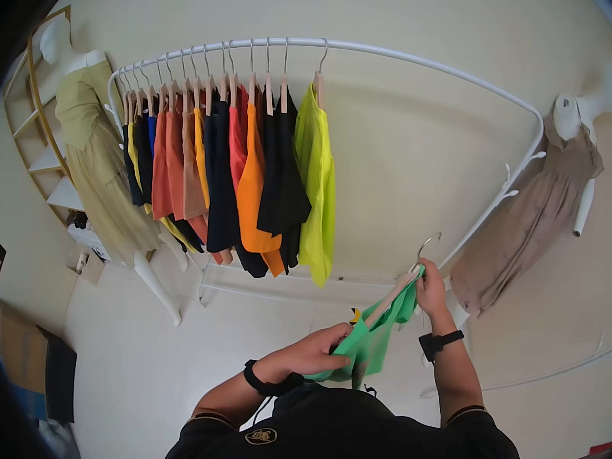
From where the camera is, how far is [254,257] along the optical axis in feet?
2.726

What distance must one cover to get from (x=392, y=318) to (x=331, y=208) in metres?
0.364

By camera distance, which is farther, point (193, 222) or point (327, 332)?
point (193, 222)

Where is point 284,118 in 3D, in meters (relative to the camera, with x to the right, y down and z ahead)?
(-0.049, -0.229, 0.451)

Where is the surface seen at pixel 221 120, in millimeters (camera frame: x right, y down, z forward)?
(-183, -225, 436)

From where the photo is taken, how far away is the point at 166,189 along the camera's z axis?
1.679ft

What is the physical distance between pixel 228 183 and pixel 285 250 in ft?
1.029

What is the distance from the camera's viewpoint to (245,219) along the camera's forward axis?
53.1 centimetres

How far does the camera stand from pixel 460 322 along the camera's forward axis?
932 mm

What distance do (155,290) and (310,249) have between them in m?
1.175

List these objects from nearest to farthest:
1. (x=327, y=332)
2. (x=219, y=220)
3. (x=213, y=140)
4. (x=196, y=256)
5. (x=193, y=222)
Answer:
1. (x=327, y=332)
2. (x=213, y=140)
3. (x=219, y=220)
4. (x=193, y=222)
5. (x=196, y=256)

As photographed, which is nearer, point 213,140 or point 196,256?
point 213,140

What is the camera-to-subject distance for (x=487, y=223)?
805mm

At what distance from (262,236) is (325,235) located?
0.155 metres

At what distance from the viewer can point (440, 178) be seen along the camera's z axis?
994 millimetres

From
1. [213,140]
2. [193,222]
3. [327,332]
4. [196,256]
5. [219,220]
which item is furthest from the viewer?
[196,256]

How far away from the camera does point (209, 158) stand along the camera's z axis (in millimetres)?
441

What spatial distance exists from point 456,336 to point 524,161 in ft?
1.892

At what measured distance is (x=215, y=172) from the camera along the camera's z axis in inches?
17.79

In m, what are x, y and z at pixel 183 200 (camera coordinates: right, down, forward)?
(-0.286, -0.065, 0.493)

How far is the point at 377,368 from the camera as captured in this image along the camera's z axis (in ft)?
2.598

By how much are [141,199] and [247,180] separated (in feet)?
1.229
